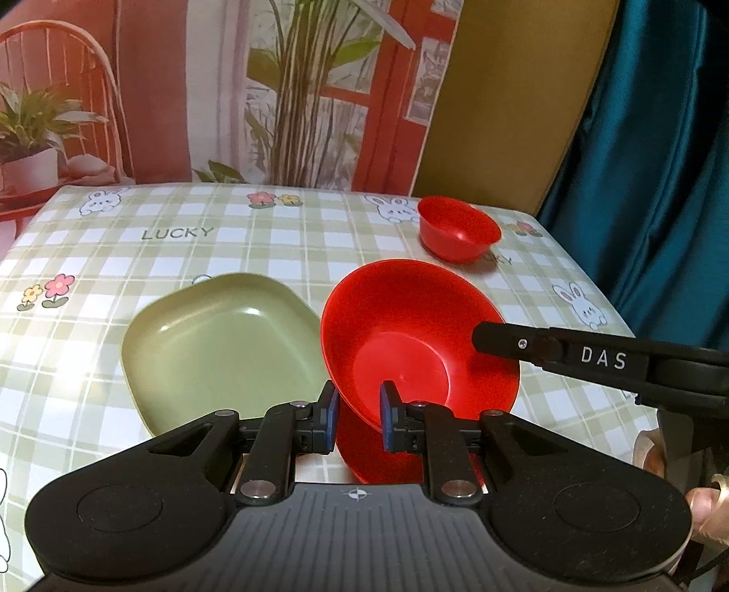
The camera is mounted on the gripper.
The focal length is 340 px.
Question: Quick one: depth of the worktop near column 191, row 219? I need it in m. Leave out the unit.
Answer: 0.386

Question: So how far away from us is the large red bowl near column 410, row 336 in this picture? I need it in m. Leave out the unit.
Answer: 0.213

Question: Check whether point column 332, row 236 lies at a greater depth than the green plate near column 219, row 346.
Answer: yes

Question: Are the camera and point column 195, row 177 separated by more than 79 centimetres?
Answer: no

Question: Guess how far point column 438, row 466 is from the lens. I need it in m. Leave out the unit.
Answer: 0.067

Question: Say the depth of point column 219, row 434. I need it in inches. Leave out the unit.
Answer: 3.0

